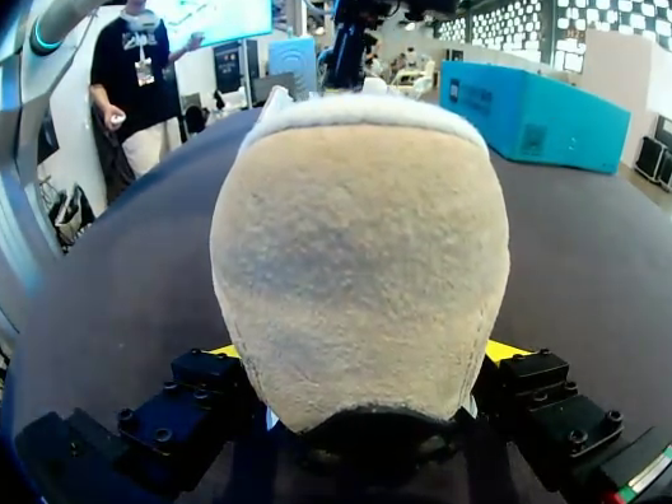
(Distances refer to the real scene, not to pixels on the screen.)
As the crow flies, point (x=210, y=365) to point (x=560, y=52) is 7610 millimetres.
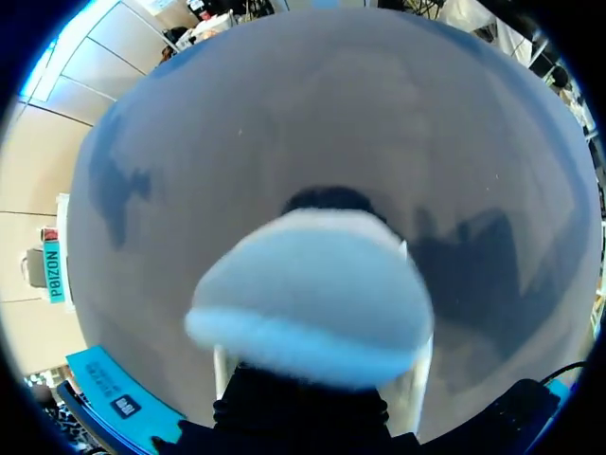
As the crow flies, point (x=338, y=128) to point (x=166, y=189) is 180 millimetres.
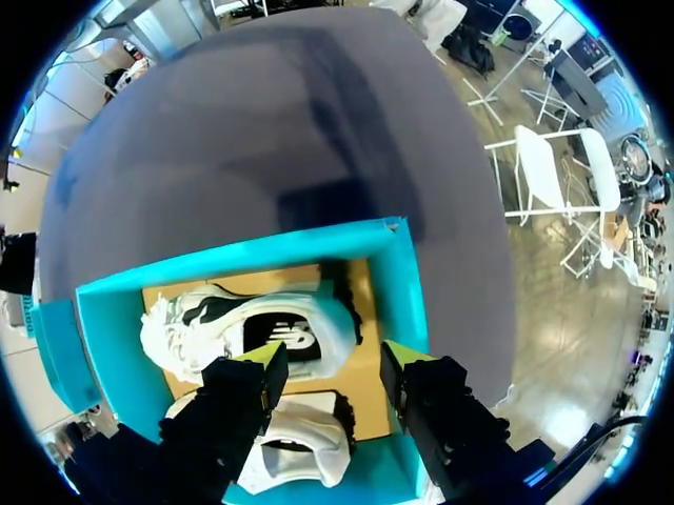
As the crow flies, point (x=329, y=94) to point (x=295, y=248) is 283 millimetres.
